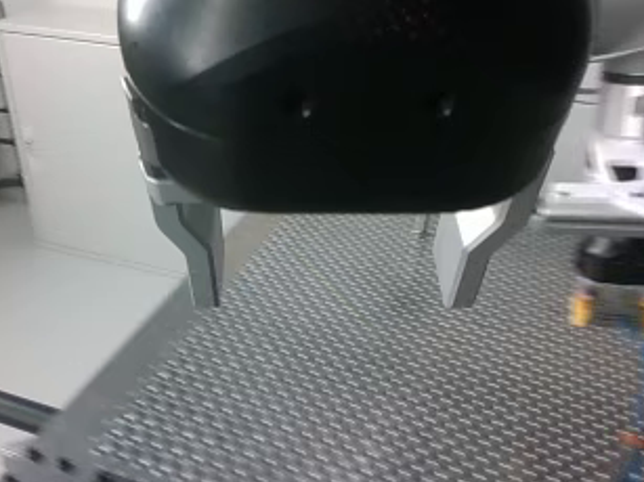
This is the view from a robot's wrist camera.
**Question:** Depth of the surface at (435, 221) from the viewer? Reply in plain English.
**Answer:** The distance between the lens and the surface at (435, 221) is 93.2 centimeters.

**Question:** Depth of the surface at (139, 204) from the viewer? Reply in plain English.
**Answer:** The distance between the lens and the surface at (139, 204) is 182.3 centimeters.

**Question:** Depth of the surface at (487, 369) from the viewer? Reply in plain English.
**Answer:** The distance between the lens and the surface at (487, 369) is 66.6 centimeters.

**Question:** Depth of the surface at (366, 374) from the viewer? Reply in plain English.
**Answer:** The distance between the lens and the surface at (366, 374) is 64.7 centimeters.

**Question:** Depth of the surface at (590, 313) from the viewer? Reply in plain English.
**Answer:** The distance between the lens and the surface at (590, 313) is 59.0 centimeters.

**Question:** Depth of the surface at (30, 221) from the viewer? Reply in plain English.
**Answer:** The distance between the lens and the surface at (30, 221) is 219.3 centimeters.

